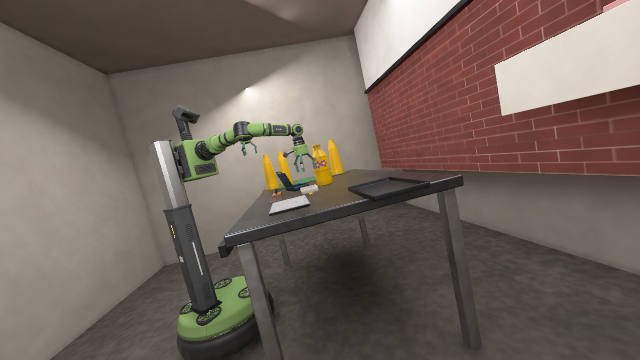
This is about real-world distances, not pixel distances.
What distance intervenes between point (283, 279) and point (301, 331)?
2.326 ft

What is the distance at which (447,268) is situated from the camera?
1.654m

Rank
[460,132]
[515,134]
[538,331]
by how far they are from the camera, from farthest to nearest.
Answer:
[460,132], [515,134], [538,331]

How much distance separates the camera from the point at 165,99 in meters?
3.064

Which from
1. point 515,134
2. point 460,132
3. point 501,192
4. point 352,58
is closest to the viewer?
point 515,134

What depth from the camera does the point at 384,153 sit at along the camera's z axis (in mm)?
3164

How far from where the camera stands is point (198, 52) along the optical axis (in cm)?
292.1

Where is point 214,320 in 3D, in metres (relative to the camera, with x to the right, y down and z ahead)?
(-0.579, 0.770, 1.270)

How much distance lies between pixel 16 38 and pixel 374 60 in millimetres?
3349

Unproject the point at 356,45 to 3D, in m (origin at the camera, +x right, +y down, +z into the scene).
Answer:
(0.533, -1.965, 3.382)

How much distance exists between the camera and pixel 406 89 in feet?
7.574

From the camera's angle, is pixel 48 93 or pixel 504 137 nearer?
pixel 504 137

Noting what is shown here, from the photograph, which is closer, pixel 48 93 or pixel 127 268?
pixel 48 93

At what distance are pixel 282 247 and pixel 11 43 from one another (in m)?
2.836

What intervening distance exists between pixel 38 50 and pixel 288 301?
3.169m

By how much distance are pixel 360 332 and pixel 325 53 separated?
3360mm

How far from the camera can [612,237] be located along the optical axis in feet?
4.213

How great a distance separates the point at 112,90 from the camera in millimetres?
2969

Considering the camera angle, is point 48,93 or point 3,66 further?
point 48,93

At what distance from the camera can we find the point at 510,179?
1.796m

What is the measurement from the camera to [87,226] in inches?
86.23

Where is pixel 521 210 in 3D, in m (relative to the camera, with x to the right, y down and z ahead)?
(1.539, 0.233, 1.768)

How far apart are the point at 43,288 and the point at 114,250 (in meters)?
0.726
